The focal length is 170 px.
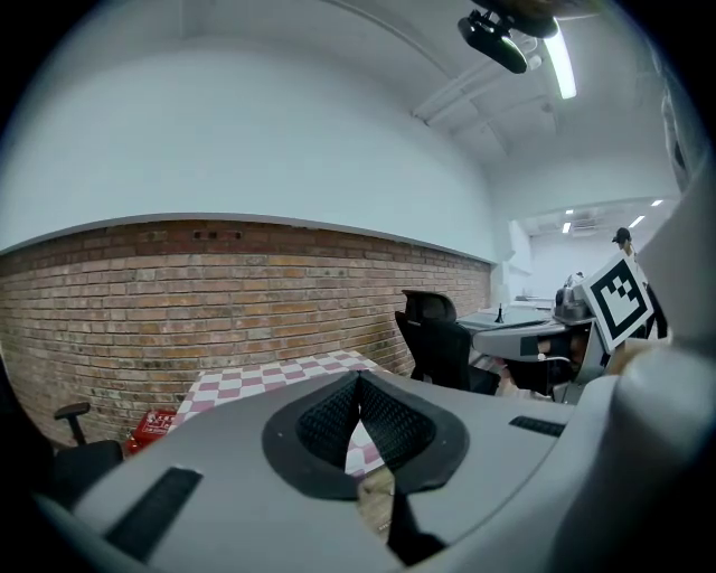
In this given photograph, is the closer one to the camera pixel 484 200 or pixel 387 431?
pixel 387 431

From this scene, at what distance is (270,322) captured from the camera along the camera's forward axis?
757 mm

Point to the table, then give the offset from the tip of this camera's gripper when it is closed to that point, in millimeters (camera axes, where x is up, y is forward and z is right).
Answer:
(258,378), offset (-319, 490, -412)

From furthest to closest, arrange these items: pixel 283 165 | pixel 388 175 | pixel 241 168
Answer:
pixel 388 175 → pixel 283 165 → pixel 241 168

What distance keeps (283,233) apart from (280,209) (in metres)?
0.152

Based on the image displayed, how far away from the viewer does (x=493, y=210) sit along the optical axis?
6.939 ft

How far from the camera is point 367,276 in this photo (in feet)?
3.407

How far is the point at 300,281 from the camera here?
2.737 ft

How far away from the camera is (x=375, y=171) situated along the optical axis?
0.909m

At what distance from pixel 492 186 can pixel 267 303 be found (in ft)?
11.356

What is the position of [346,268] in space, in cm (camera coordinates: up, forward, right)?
(12.3, 96.4, -5.7)

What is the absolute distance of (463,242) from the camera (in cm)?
145.7

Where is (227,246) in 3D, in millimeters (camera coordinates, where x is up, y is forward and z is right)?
(196, 656, -589)

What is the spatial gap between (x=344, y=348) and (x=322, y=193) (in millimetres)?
844

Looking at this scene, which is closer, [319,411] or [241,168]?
[319,411]

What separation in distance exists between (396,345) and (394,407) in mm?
1182

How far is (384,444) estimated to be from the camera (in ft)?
0.240

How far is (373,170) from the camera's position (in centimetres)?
89.9
